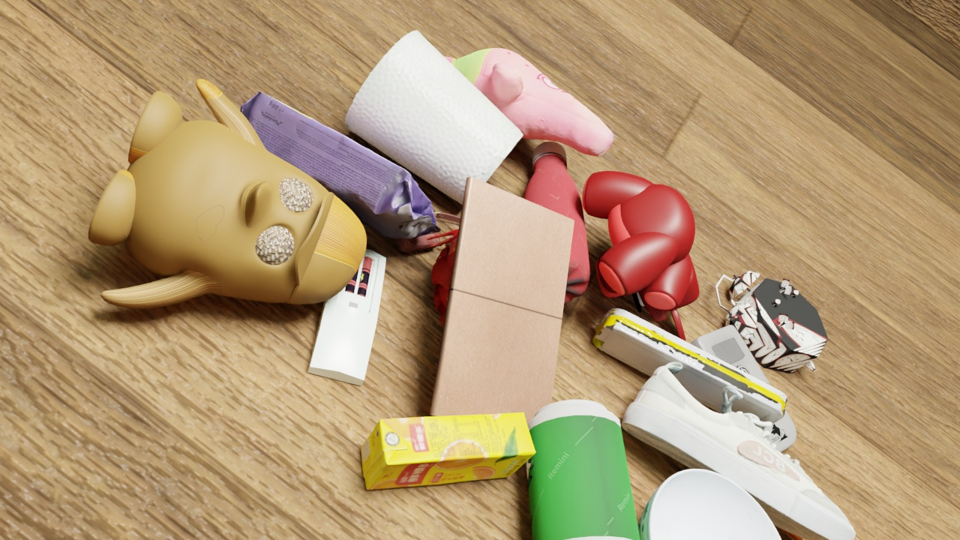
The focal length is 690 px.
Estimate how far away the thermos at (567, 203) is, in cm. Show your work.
Edge pixels: (535, 147), (585, 291)
Real span across the view ≈ 17.7 cm
Span in pixels = √((585 - 535)² + (291 - 147)²) = 152 px
Depth = focal length · real span / span in pixels = 690 · 17.7 / 152 = 80.3 cm
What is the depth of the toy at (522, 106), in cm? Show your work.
Edge pixels: (468, 54), (597, 156)
Real span across the view ≈ 20.0 cm
Span in pixels = √((597 - 468)² + (156 - 54)²) = 164 px
Depth = focal length · real span / span in pixels = 690 · 20.0 / 164 = 84.1 cm
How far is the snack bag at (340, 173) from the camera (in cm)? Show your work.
Edge pixels: (253, 96), (433, 232)
Real span across the view ≈ 21.7 cm
Span in pixels = √((433 - 253)² + (232 - 96)²) = 226 px
Depth = focal length · real span / span in pixels = 690 · 21.7 / 226 = 66.3 cm
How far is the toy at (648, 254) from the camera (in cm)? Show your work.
Edge pixels: (593, 173), (684, 338)
Real span across the view ≈ 21.3 cm
Span in pixels = √((684 - 593)² + (338 - 173)²) = 188 px
Depth = focal length · real span / span in pixels = 690 · 21.3 / 188 = 78.2 cm
